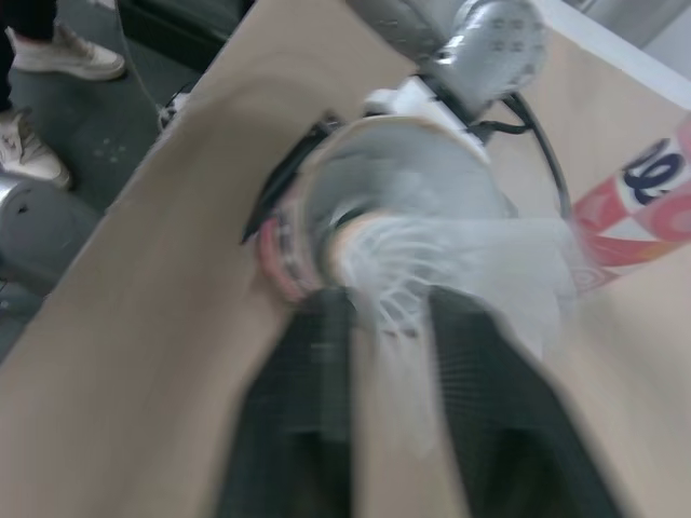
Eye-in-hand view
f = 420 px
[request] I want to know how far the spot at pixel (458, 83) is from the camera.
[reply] 8.5in.
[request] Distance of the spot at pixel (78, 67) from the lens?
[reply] 39.7in.
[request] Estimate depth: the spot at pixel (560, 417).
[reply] 2.5in.
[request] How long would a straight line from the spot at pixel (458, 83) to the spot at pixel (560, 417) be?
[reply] 7.6in.
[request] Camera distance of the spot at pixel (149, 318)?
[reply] 8.7in.
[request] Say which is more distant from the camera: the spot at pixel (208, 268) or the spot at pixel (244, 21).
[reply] The spot at pixel (244, 21).
